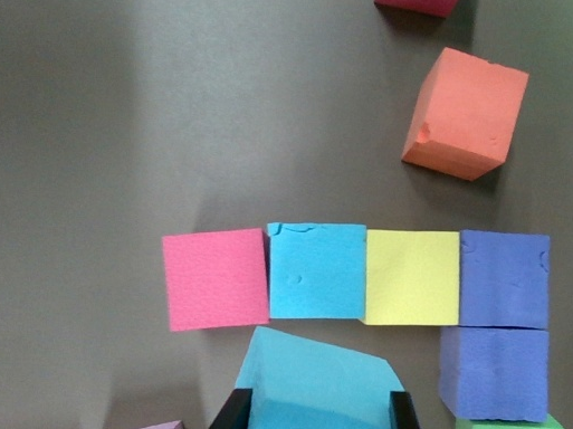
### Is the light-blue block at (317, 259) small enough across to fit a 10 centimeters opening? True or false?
true

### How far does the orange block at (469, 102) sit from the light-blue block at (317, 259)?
Just about 14.1 centimeters.

